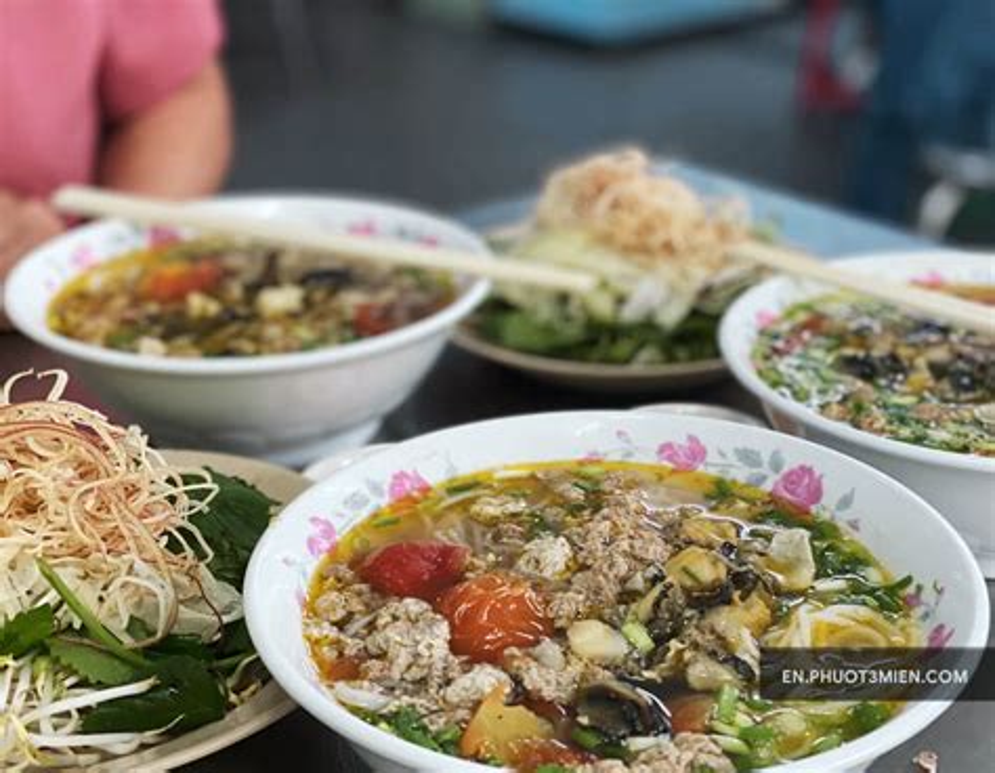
> Estimate the true distance between the wooden chopstick at (313, 240) and the crab noodle soup at (238, 299). In cm, please. Return JSON.
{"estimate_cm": 5.1}
> Estimate the actual length of the crab noodle soup at (238, 299). In cm, please. Return JSON.
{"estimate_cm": 17.5}
> Which one is physically bigger: the large soup bowl at (250, 385), or the wooden chopstick at (313, 240)? Return JSON.
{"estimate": "wooden chopstick"}
> open gripper how much for the red tomato piece at (492, 616) in cm? Return JSON.
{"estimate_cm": 3.3}
> Could you figure out which of the red tomato piece at (492, 616) and the wooden chopstick at (313, 240) is farther away? Return JSON.
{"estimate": "wooden chopstick"}
